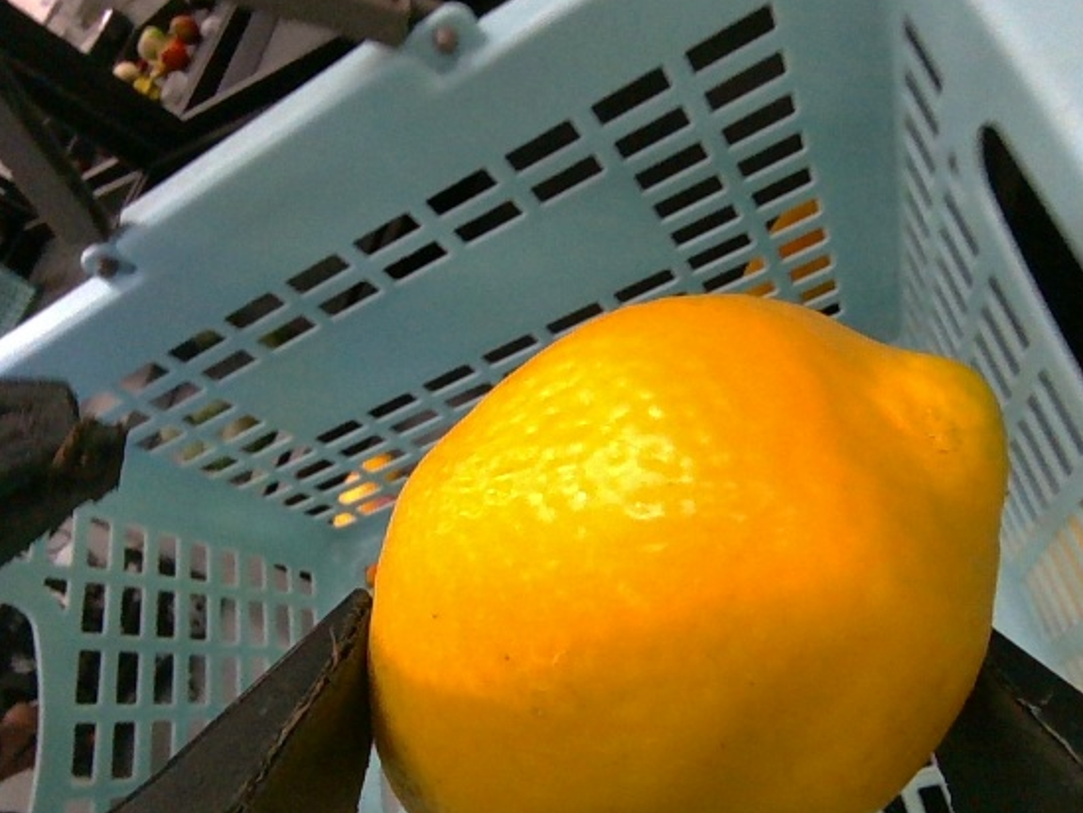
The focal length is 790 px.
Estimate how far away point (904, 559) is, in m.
0.07
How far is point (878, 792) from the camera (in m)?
0.08
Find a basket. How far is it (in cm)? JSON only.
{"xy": [547, 239], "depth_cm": 26.3}
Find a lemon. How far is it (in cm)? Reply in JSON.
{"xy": [685, 575], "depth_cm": 6.8}
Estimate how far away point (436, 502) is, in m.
0.08
